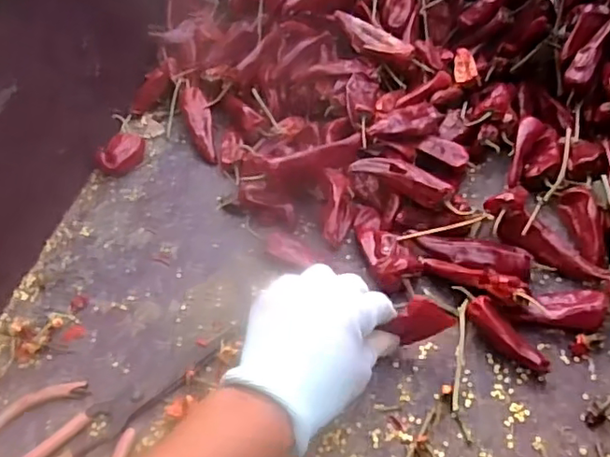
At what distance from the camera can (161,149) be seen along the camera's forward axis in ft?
2.10

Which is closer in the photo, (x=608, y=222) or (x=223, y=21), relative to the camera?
(x=608, y=222)

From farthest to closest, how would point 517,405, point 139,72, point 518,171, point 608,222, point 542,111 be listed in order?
1. point 139,72
2. point 542,111
3. point 518,171
4. point 608,222
5. point 517,405

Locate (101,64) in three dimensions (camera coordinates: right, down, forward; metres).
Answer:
(-0.210, -0.169, 0.612)

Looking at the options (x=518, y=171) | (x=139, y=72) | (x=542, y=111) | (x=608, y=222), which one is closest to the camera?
(x=608, y=222)

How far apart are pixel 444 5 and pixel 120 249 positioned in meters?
0.42

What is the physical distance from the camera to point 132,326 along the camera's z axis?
0.49 metres

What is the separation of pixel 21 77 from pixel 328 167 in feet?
0.89

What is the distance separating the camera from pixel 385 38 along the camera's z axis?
0.62 metres

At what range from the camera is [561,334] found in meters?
0.44

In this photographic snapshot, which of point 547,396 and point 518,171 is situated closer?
point 547,396

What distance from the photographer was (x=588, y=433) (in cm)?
38.8

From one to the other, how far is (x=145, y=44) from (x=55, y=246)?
26.1cm

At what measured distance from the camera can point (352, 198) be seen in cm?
54.1

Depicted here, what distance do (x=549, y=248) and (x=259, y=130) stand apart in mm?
297

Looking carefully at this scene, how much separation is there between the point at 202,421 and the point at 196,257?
0.22 m

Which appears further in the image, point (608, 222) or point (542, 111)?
point (542, 111)

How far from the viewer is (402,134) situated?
0.54 m

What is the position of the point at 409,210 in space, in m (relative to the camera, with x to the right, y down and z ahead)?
(0.091, -0.015, 0.513)

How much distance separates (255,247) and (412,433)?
21.4 centimetres

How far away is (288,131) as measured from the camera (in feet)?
2.00

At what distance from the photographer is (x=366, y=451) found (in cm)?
39.8

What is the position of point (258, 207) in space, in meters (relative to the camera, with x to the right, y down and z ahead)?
(-0.043, -0.020, 0.540)
